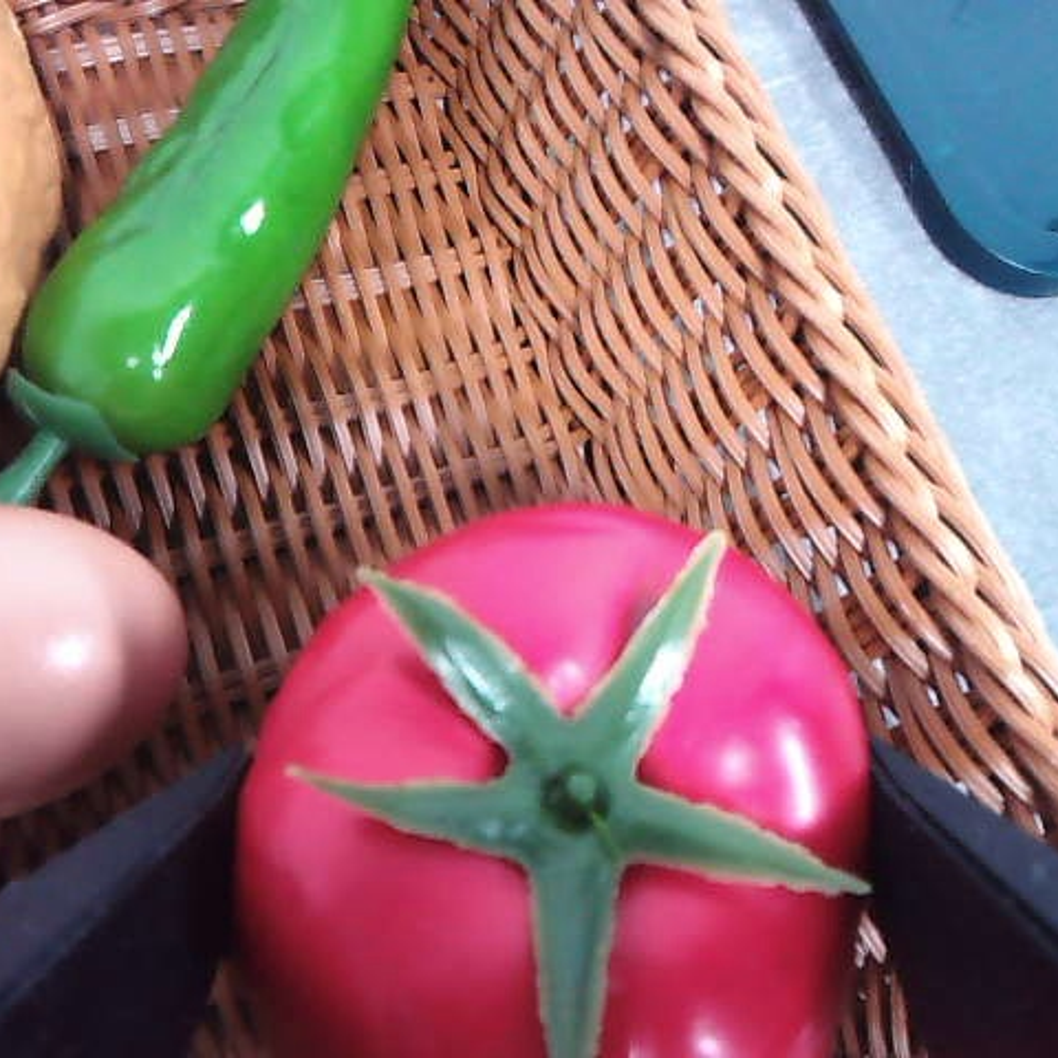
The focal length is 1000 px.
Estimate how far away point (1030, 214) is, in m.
0.23
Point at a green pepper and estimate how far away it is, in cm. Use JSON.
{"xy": [150, 320], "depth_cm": 15.6}
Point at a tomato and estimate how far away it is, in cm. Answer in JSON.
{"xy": [391, 946], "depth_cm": 8.9}
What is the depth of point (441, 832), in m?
0.09
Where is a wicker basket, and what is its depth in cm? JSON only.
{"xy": [580, 287], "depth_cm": 18.8}
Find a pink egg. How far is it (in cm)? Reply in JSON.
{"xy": [14, 644], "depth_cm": 13.1}
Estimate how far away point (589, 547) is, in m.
0.11
